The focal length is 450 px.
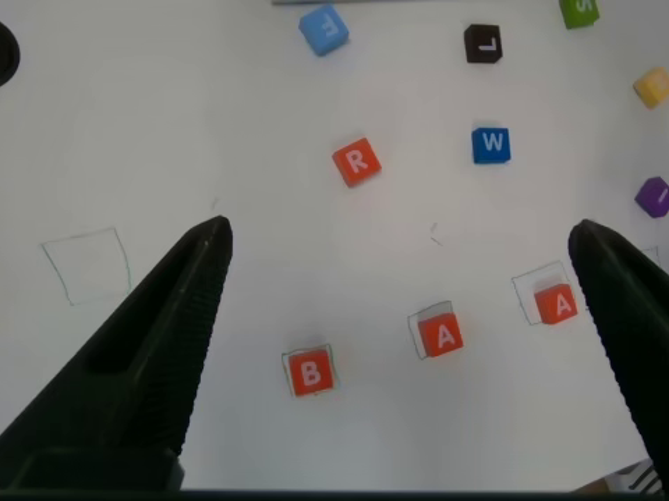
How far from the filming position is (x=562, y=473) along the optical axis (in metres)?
0.40

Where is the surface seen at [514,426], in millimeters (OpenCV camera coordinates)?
(163, 159, 394)

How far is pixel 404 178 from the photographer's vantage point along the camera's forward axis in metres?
0.39

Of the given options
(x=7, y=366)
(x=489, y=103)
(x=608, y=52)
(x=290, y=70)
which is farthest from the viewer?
(x=608, y=52)

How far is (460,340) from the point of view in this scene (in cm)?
37.3

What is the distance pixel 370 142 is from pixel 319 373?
0.20 metres

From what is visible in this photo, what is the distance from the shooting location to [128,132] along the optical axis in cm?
35.0

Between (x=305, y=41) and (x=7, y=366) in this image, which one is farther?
(x=305, y=41)

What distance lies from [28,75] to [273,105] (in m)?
0.18

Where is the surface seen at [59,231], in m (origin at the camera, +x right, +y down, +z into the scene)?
(-0.198, -0.014, 0.336)

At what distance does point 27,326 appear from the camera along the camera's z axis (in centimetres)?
32.8

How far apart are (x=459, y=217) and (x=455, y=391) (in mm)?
153

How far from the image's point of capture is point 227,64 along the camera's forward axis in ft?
1.21

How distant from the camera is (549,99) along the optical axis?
426 mm

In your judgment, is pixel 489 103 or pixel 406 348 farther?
pixel 489 103

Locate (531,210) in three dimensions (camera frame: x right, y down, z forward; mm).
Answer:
(187, -38, 413)

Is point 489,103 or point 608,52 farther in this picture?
point 608,52

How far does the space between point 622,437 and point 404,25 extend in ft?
1.45

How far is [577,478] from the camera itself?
0.40m

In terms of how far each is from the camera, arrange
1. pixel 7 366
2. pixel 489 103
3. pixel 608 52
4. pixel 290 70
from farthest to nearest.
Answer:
1. pixel 608 52
2. pixel 489 103
3. pixel 290 70
4. pixel 7 366

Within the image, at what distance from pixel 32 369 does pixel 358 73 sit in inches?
13.31

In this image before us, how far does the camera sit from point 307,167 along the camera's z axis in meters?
0.37

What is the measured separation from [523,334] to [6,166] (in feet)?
1.43
